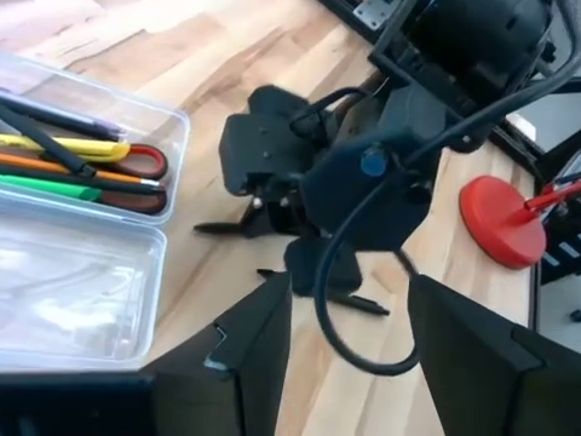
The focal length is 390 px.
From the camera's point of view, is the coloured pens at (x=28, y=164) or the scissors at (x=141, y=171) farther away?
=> The scissors is farther.
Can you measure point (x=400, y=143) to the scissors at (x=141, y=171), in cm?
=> It comes to 26.9 cm.
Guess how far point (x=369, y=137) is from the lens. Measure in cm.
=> Roughly 20.7 cm.
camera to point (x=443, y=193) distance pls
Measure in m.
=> It's about 0.639 m away.
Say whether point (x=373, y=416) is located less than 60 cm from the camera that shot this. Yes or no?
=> yes
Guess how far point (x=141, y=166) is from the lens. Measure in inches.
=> It's roughly 15.2 in from the lens.
